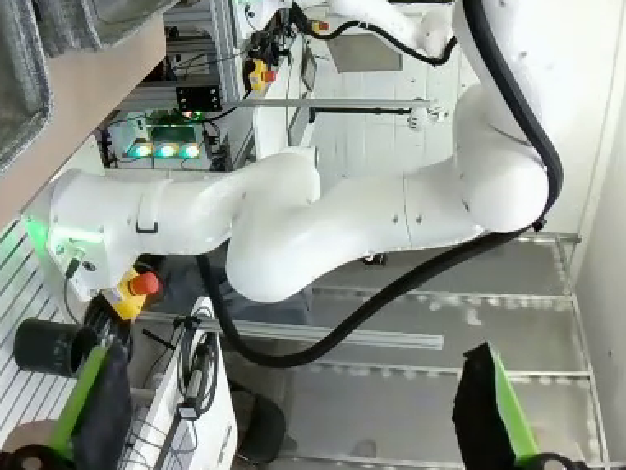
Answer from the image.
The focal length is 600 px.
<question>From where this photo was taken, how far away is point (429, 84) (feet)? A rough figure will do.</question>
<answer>12 ft</answer>
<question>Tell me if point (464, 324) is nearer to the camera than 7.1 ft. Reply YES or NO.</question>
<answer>NO</answer>
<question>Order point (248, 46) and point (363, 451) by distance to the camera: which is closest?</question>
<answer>Point (248, 46)</answer>
